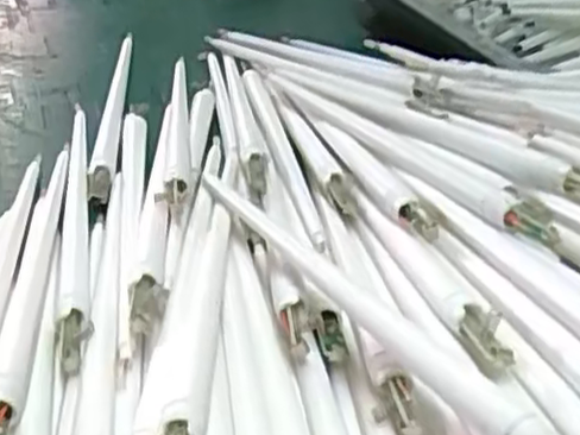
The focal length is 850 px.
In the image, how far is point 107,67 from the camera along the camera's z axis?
0.48 m

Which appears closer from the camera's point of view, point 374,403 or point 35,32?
point 374,403

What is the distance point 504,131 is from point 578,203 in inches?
2.29

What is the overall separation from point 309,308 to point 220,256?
0.129 ft

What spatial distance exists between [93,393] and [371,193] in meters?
0.13

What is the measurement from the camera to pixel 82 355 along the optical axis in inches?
10.21

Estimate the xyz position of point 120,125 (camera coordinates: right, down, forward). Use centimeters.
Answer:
(-8.4, -4.5, 41.3)

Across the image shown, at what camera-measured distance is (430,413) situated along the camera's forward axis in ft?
0.80

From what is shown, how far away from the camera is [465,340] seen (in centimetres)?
25.5

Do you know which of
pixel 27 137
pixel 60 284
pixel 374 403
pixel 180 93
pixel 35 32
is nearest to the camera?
pixel 374 403

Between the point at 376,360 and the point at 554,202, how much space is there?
89mm

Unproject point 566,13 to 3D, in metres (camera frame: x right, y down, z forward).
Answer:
(0.152, -0.114, 0.486)

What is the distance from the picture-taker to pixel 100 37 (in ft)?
1.73

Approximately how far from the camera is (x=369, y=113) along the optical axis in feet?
1.24

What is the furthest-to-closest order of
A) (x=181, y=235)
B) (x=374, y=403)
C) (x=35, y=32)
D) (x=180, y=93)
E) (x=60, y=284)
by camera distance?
(x=35, y=32)
(x=180, y=93)
(x=181, y=235)
(x=60, y=284)
(x=374, y=403)

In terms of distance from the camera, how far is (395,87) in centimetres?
38.6

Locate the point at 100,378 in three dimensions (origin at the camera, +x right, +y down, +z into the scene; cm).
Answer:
(-5.7, 4.8, 25.5)

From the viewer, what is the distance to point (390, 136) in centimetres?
35.9

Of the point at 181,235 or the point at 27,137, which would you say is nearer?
the point at 181,235

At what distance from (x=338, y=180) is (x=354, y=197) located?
1.4cm

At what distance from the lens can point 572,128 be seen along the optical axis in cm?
33.3

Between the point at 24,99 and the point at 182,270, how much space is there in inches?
8.13
